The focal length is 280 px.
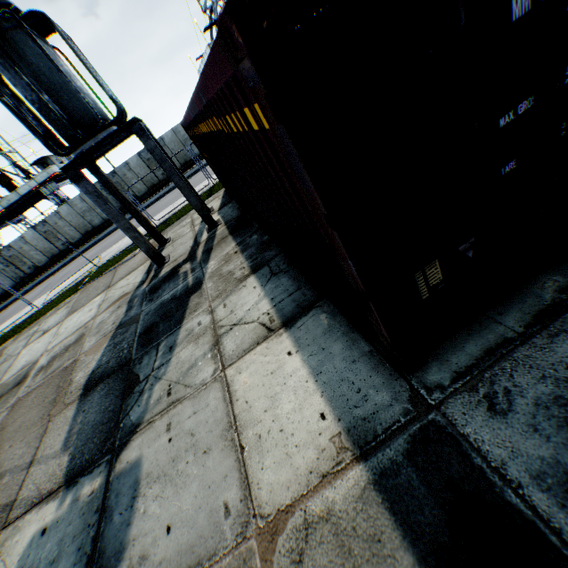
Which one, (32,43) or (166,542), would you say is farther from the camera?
(32,43)

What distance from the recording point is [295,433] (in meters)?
2.98

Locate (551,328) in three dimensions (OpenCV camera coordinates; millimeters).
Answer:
(2318, 389, 2473)

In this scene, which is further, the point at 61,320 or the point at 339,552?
the point at 61,320

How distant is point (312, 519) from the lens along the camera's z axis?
2.36m

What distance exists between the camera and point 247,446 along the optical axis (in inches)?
124

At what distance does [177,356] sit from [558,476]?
4.94 metres

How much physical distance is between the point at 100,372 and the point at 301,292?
4930mm

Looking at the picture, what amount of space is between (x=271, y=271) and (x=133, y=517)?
4.00m

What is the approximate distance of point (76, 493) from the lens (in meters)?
3.96

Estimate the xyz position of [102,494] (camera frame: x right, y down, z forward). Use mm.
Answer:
(-2359, 2737, 3704)

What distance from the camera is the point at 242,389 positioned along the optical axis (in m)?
3.78

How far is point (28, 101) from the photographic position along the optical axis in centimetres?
680

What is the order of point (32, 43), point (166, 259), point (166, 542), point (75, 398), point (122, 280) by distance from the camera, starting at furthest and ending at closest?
point (122, 280)
point (166, 259)
point (32, 43)
point (75, 398)
point (166, 542)

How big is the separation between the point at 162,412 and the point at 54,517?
5.97 ft

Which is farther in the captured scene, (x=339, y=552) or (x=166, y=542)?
(x=166, y=542)

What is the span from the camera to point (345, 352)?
3.37 metres

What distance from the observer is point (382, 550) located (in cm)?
202

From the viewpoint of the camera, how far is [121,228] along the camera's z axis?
8706 mm

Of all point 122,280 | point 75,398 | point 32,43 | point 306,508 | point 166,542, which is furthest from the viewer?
point 122,280

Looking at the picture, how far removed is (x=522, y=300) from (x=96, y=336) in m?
9.17

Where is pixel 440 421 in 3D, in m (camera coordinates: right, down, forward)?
(1.31, 1.16, 2.40)

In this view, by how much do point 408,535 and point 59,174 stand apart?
40091mm
